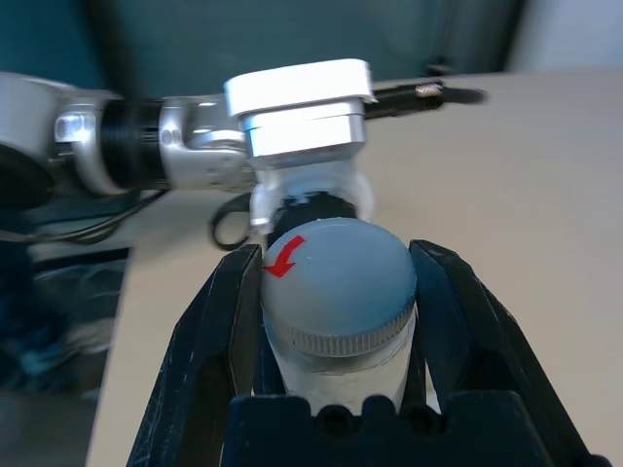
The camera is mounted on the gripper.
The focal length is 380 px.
How far back from the lens is the grey screw cap at <337, 283>? (Unit: centimetres) Digits only. 11
How far back from the lens is the spot at <284, 46>? (Unit: centimetres) Digits only. 112
How far back from the lens is the spot at <294, 418>? (Unit: centimetres) Digits only. 6
How far back from the lens is the spot at <510, 358>? (Unit: centimetres) Digits only. 8
